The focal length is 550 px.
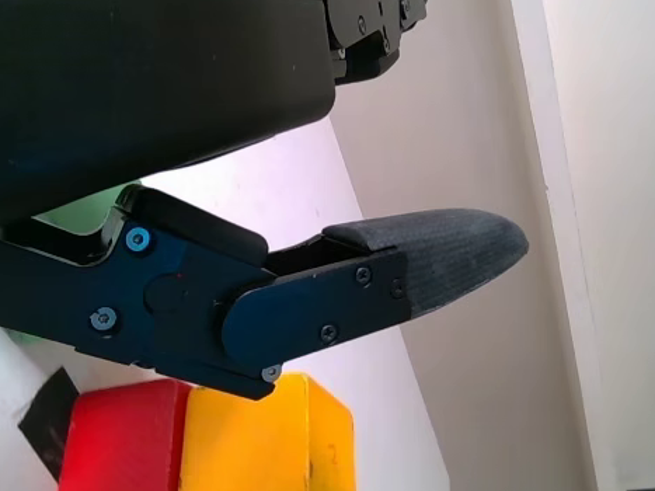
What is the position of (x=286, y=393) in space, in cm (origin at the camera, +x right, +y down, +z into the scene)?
(-1.4, 5.0, 18.5)

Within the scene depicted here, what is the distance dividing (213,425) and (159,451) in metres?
0.02

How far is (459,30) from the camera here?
60.9cm

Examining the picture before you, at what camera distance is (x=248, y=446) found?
0.18 m

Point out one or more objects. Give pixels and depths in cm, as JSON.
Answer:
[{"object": "yellow block", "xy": [260, 458], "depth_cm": 17.7}]

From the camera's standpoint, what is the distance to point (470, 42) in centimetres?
61.4

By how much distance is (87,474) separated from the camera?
18.2 centimetres

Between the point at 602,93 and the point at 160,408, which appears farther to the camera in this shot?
the point at 602,93

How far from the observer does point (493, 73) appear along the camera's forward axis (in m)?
0.63

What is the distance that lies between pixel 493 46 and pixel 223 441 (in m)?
0.56

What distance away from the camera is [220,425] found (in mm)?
186

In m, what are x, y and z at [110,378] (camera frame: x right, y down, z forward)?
(-0.088, 0.054, 0.218)

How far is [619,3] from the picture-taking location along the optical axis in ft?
2.14

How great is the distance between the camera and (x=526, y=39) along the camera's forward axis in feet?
1.91

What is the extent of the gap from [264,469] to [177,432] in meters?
0.03

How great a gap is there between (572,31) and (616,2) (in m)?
0.05

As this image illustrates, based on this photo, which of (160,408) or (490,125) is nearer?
(160,408)
